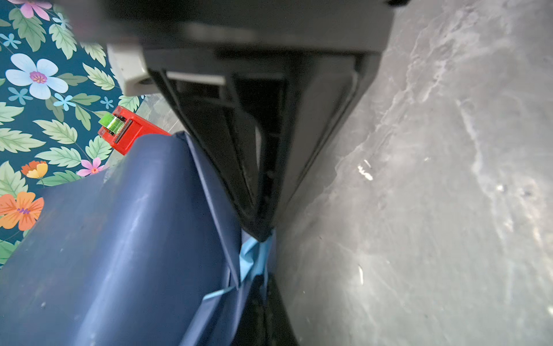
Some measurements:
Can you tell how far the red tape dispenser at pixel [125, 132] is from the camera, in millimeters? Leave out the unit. 236
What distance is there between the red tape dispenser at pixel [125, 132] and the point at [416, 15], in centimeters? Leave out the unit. 31
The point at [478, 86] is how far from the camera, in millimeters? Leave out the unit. 106
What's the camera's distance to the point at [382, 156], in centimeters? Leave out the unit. 12
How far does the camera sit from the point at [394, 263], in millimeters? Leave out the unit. 92
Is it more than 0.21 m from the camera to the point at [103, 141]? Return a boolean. True
